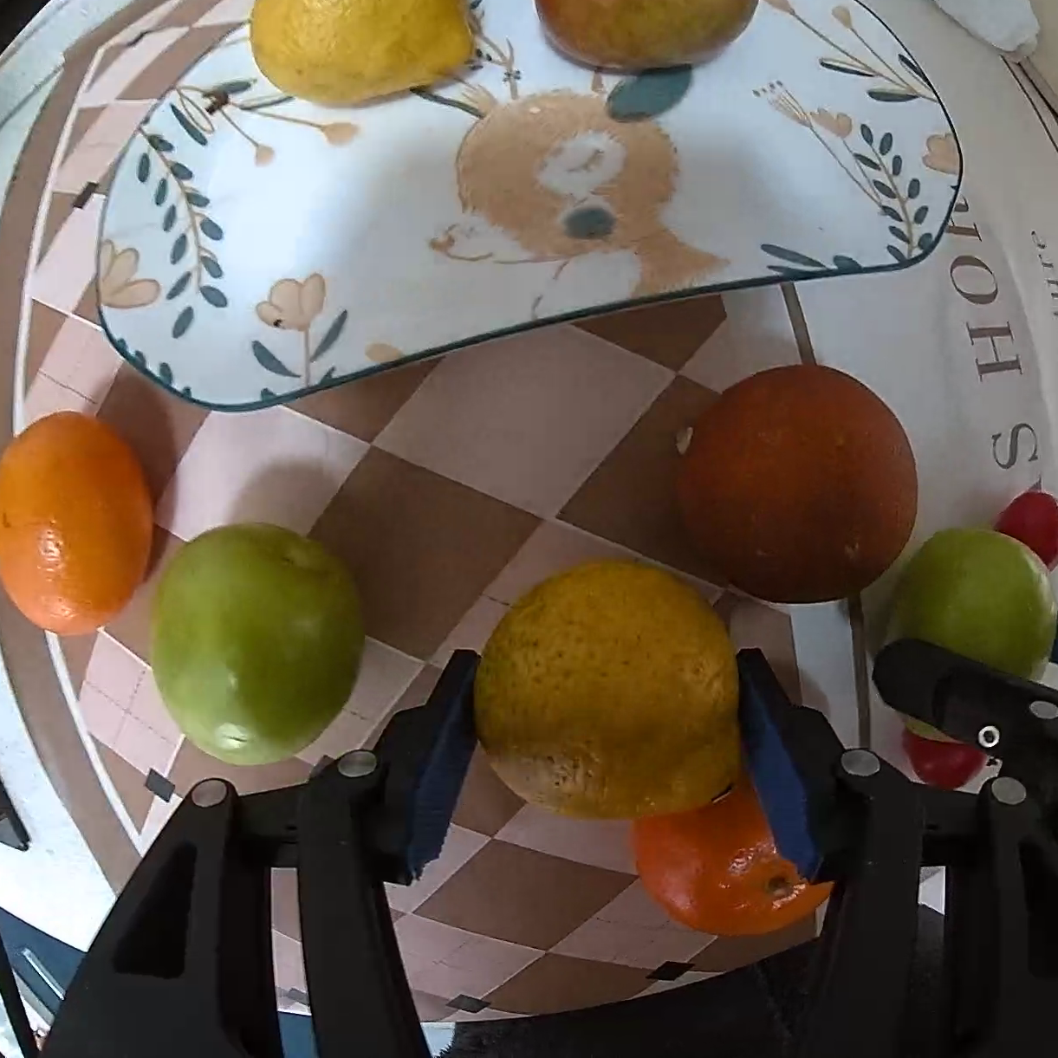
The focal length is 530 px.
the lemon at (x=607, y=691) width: 50 mm
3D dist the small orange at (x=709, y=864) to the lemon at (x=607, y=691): 56 mm
